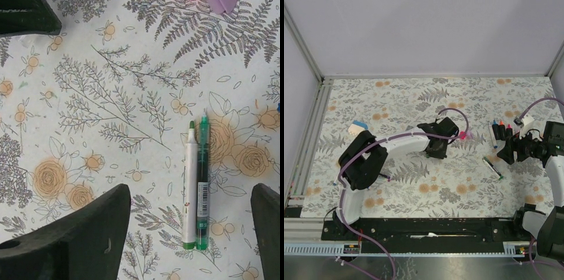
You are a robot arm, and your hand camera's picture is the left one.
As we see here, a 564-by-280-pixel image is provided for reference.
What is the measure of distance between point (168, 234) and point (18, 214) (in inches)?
6.56

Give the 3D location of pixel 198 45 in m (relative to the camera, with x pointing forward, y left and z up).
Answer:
(0.275, -0.055, 0.088)

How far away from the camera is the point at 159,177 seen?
278mm

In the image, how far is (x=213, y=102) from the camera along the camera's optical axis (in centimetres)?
26.4

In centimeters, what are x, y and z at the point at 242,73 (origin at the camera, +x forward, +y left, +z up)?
(25.6, -9.1, 5.9)

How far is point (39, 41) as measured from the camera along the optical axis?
1.143 ft

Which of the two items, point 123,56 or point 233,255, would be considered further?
point 123,56

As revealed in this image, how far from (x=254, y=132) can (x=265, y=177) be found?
4.0 centimetres

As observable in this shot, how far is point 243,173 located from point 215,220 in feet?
0.157

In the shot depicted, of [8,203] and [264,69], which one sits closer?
[264,69]

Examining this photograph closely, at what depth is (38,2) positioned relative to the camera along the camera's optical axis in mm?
292

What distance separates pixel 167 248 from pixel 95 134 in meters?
0.131

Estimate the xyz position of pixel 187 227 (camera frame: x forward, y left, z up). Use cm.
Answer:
(25.1, -4.1, -7.5)

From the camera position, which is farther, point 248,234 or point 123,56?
point 123,56

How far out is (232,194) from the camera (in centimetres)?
24.9

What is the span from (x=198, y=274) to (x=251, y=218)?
6.9cm

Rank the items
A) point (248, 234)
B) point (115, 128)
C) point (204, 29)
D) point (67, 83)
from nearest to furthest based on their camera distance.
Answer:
point (248, 234) → point (204, 29) → point (115, 128) → point (67, 83)

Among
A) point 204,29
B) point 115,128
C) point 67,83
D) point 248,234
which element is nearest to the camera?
point 248,234

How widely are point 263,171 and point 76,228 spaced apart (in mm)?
193

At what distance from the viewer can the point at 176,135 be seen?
0.275 meters

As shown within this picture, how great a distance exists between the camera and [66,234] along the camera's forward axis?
0.087 m

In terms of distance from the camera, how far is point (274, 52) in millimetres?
247

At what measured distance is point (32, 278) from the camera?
6.4cm
